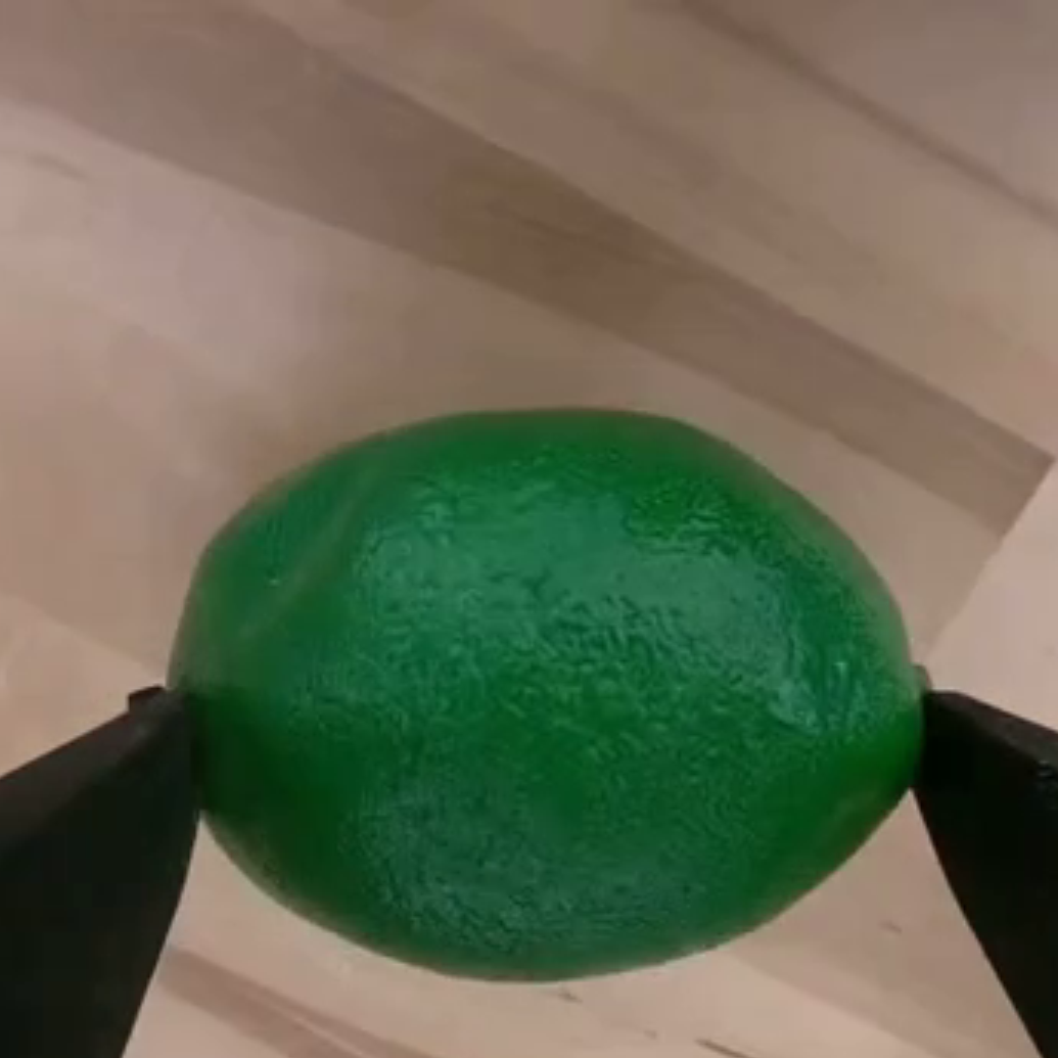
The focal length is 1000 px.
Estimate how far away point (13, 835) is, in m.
0.07
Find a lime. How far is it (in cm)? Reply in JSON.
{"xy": [547, 691], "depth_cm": 9.1}
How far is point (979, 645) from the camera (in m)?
0.15
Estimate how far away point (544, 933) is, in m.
0.10
